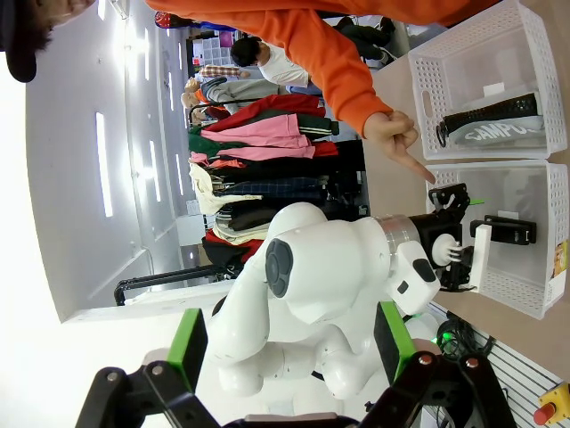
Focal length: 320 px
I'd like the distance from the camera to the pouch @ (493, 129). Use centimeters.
38.7 centimeters
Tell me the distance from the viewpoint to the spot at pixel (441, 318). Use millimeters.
891 millimeters
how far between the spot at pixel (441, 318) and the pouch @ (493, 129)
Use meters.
0.688 meters
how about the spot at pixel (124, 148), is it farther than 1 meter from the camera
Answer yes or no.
Yes
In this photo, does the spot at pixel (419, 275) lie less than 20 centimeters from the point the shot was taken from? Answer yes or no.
No
